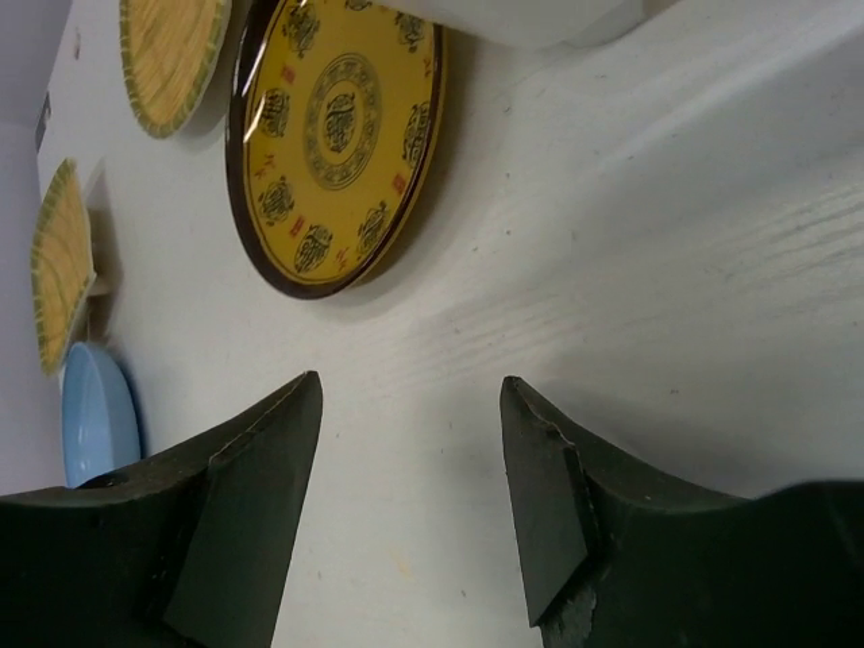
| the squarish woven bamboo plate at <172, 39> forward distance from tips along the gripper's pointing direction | 10.7in. |
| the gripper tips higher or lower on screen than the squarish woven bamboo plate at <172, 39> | Lower. |
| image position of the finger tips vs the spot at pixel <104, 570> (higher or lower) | Higher. |
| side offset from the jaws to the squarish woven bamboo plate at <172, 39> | 6.3in left. |
